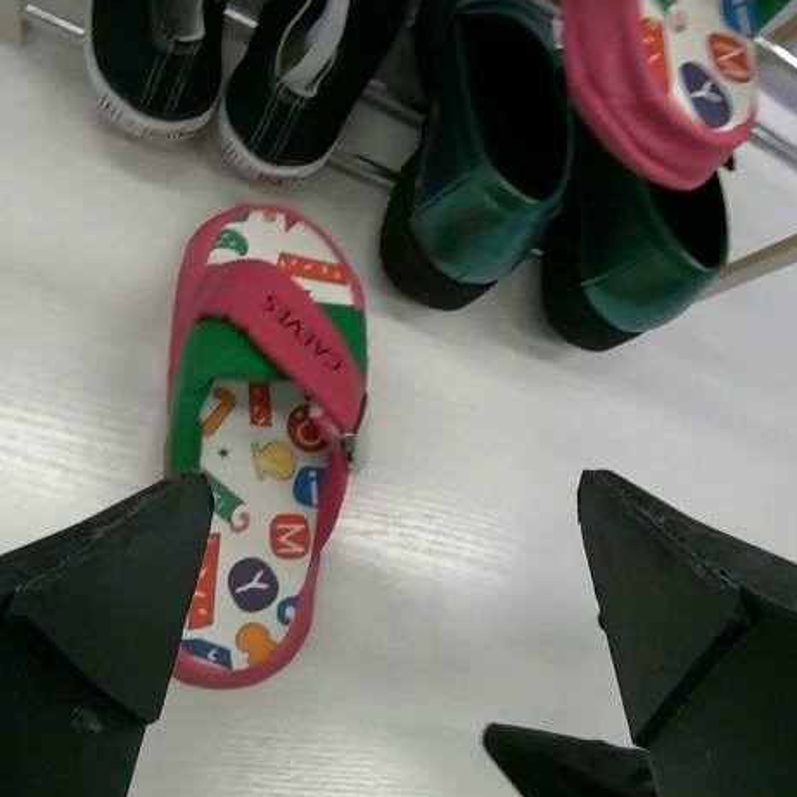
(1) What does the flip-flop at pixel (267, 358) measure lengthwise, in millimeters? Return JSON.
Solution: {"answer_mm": 248}
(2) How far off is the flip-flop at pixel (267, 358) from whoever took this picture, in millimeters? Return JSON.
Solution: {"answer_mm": 311}
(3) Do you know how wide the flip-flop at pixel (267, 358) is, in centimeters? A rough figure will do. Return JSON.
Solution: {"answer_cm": 9}
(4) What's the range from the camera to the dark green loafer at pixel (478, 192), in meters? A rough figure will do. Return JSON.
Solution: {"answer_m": 0.33}
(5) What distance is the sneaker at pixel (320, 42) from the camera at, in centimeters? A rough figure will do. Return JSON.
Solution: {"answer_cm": 34}
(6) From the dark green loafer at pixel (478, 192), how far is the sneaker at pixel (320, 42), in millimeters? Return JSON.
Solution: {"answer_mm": 110}
